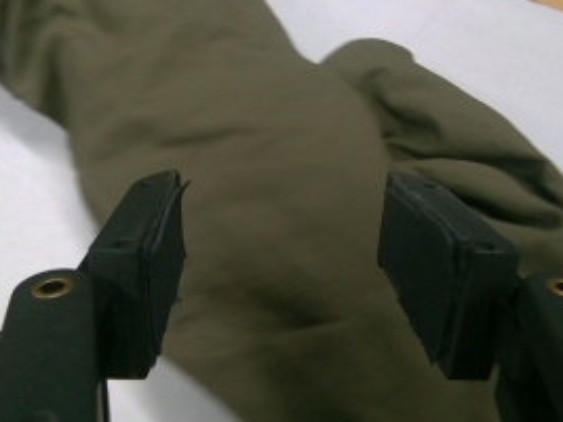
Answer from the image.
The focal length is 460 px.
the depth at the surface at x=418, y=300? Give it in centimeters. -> About 8.8 cm.
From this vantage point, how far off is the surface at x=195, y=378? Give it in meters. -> Roughly 0.163 m from the viewpoint.
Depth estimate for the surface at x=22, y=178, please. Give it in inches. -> It's roughly 8.8 in from the lens.
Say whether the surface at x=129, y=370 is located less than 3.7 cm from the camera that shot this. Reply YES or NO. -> NO
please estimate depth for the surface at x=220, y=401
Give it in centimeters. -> Depth: 15.9 cm.
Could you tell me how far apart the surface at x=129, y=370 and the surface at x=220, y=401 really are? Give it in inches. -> 3.7 in or so.
